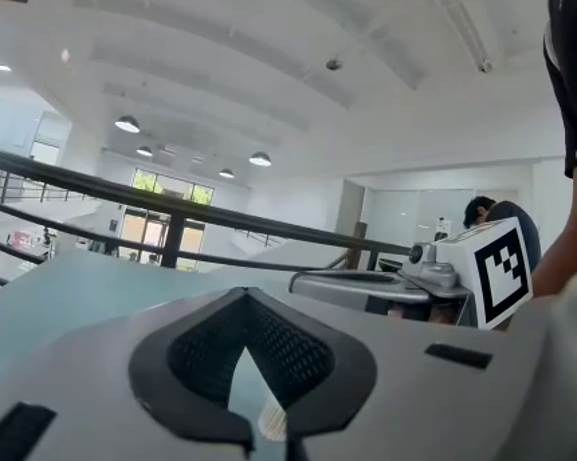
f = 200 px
[INFO] camera-to-spot at 232,328 distance: 0.10 m.
[INFO] the spot at 200,337 camera distance: 0.08 m.
[INFO] the spot at 149,77 depth from viewpoint: 2.85 m.
[INFO] straight-line distance the spot at 341,27 to the spot at 232,328: 3.24 m.
